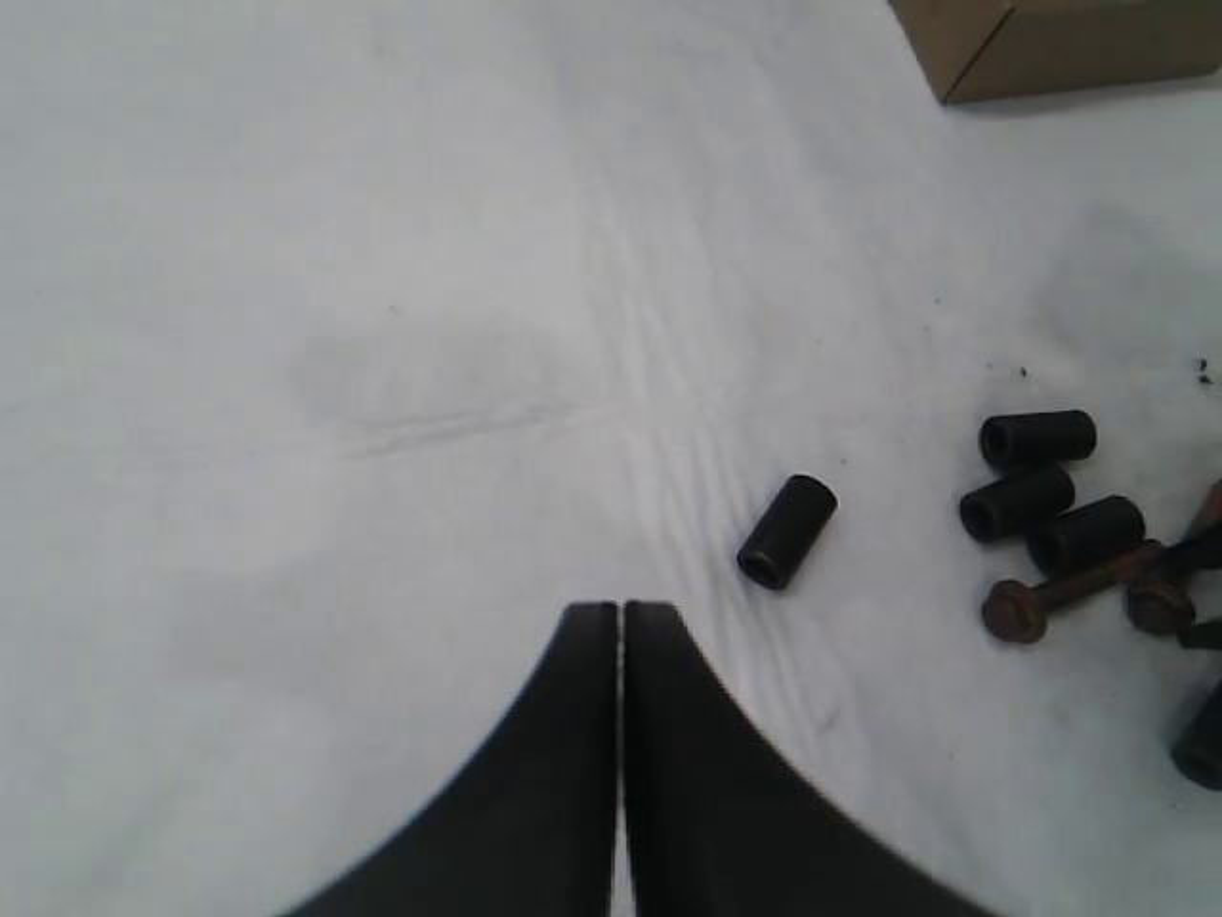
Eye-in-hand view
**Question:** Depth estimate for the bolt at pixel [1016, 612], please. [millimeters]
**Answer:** Roughly 290 mm.

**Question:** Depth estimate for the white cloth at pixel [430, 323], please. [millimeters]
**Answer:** Roughly 307 mm.

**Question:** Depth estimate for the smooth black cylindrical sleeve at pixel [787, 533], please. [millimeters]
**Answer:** Roughly 285 mm.

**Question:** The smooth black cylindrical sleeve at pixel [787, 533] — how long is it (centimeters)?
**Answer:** It comes to about 3.7 cm.

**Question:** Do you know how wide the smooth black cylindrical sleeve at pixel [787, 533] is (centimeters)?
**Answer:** Around 1.6 cm across.

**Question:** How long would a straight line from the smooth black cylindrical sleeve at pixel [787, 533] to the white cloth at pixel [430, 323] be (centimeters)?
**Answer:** I'd say 13.2 cm.

